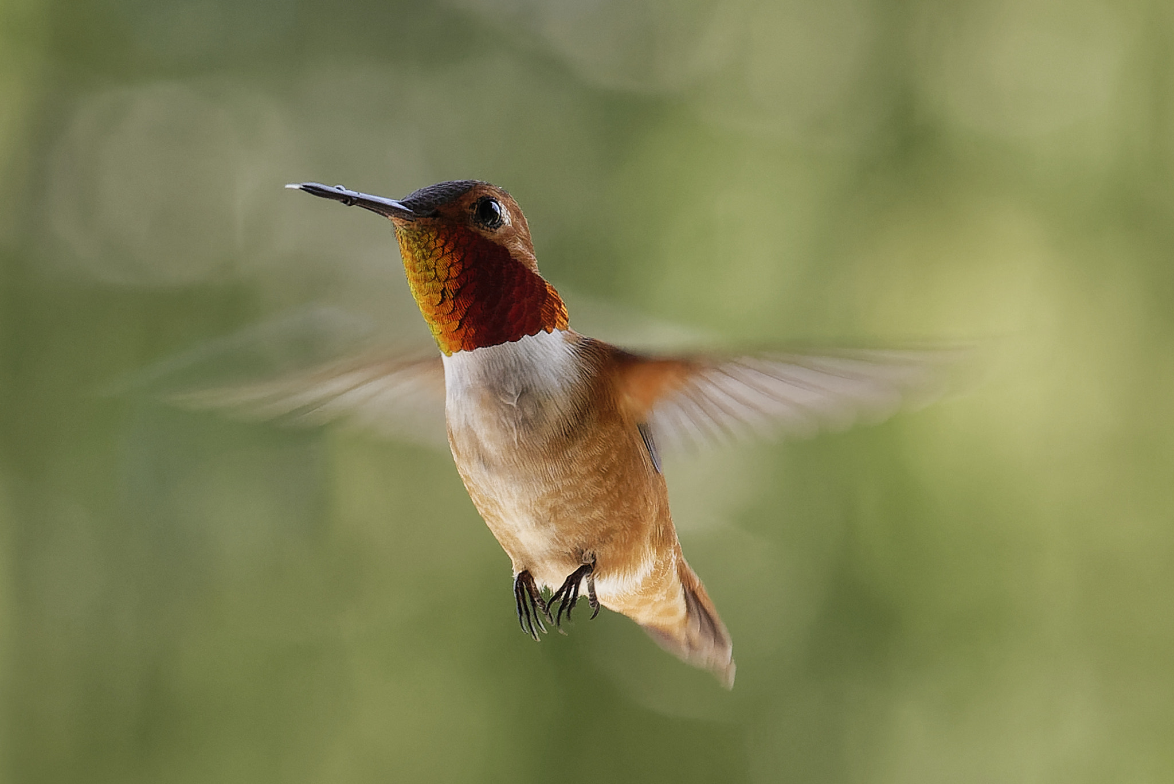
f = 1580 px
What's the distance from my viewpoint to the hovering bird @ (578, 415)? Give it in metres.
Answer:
About 0.195 m.
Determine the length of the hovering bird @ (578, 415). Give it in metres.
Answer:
0.078 m, roughly.
